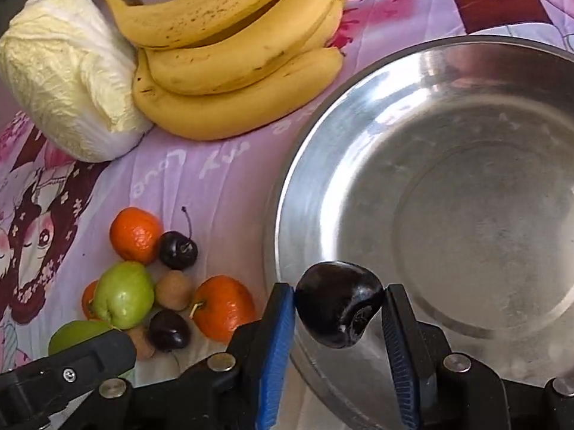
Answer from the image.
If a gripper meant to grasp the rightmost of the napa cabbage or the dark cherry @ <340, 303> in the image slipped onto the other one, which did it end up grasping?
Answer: The napa cabbage.
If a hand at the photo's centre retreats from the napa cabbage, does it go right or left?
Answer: Right.
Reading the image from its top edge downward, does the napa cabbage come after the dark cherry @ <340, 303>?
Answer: No.
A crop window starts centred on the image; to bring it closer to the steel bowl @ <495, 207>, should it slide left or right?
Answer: Right.
